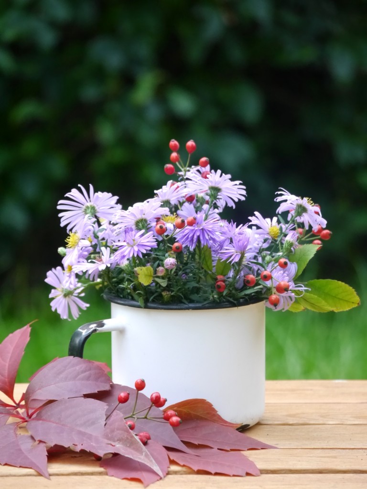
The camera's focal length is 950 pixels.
How far is the surface at (122, 401) from me, looking through this camera? 0.507 metres.
In this picture, how far from the camera is the cluster of red berries at (155, 403)? 0.501 metres.
So how far is the mug rim at (180, 305) from the purple-red leaf at (87, 430)? 0.085 metres.
how far the lavender aster flower at (86, 207) from the surface at (258, 244) 0.102 metres.
